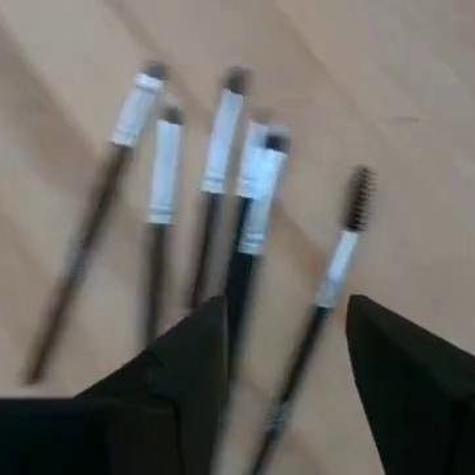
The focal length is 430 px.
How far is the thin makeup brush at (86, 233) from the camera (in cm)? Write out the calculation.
Actual size ≈ 14.1 cm
Edge pixels: (26, 380), (157, 63)
Size in pixels = sqrt((157 - 26)^2 + (380 - 63)^2) = 343 px
Distance = focal length * actual size / size in pixels = 430 * 14.1 / 343 = 17.7 cm
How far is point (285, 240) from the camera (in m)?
0.161
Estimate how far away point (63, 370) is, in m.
0.173
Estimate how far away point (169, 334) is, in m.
0.080
